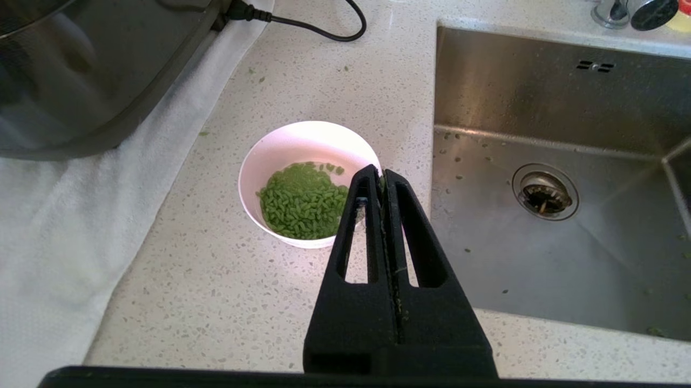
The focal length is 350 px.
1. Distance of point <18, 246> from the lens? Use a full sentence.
Relative to the camera, point <18, 246> sits at a depth of 29.4 cm.
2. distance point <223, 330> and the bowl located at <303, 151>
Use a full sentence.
The straight-line distance between point <223, 330> and the bowl located at <303, 151> is 16.3 cm.
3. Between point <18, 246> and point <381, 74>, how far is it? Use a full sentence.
Between point <381, 74> and point <18, 246>, the distance is 38.1 cm.
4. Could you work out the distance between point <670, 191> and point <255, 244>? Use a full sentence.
From point <670, 191> to point <255, 244> it is 65.4 cm.
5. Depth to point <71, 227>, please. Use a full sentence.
Seen from the camera, point <71, 227> lies at a depth of 30.1 cm.
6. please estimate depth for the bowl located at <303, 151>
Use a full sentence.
The depth of the bowl located at <303, 151> is 31.7 cm.
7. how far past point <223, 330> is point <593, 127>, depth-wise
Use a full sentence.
The depth of point <593, 127> minus the depth of point <223, 330> comes out to 29.5 cm.
